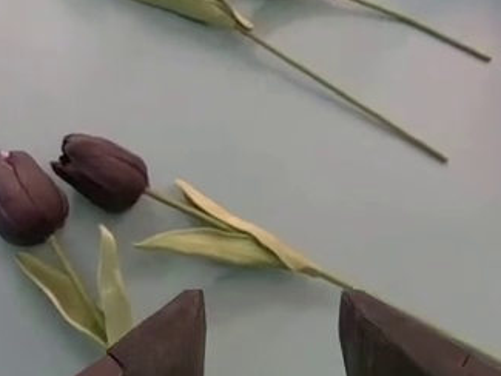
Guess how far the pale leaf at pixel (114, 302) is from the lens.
8.8 in or so.
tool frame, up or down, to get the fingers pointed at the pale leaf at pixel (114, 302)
You'd move down.
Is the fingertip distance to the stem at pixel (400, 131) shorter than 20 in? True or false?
True.
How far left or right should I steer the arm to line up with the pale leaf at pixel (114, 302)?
2.5 in left, approximately.
